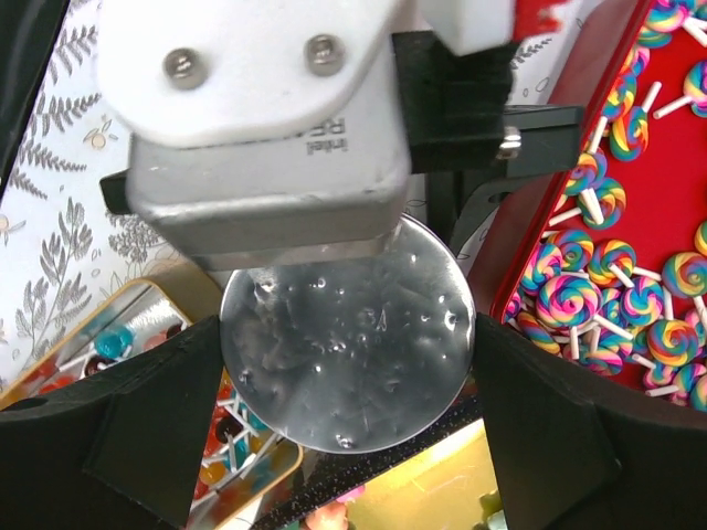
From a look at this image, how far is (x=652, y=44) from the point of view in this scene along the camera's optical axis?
0.665 ft

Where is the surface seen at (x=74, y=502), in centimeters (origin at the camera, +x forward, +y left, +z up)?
(6.8, 4.4, -3.7)

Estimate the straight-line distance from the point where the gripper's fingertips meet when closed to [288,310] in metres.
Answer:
0.02

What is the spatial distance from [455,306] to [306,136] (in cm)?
9.3

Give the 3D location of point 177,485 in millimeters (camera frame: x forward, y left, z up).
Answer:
(103, 42, -52)

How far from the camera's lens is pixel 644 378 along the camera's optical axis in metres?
0.23

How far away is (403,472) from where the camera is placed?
0.25 m

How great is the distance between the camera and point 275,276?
0.453ft

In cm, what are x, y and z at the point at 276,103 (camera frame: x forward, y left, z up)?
(5.8, 1.0, 2.2)

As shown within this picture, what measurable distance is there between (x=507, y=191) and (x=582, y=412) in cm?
9.8

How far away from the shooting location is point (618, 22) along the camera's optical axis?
6.99 inches

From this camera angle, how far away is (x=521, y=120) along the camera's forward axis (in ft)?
0.37

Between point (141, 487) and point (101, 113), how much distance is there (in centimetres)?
21.1

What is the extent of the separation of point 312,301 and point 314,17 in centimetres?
9.1

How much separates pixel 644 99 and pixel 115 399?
25.6 cm

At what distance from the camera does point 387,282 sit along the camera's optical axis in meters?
0.14

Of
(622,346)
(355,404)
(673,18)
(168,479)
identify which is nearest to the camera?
(168,479)

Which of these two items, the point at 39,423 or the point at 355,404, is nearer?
the point at 39,423

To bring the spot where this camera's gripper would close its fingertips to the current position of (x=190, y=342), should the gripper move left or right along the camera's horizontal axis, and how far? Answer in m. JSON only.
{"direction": "left", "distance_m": 0.041}

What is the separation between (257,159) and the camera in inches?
2.32

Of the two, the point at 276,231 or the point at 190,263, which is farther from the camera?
the point at 190,263

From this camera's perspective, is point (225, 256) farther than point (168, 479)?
No

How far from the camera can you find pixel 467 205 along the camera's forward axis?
0.16 meters

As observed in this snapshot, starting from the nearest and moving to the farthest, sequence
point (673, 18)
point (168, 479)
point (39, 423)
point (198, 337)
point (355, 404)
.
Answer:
point (39, 423)
point (168, 479)
point (198, 337)
point (355, 404)
point (673, 18)

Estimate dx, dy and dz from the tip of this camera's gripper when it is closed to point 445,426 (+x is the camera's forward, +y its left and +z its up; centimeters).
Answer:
(4.5, -4.3, -5.1)

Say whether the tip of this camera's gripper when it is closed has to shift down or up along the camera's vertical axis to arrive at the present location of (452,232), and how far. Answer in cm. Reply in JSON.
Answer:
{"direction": "up", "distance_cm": 3.5}

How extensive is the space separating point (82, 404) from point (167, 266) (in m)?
0.18
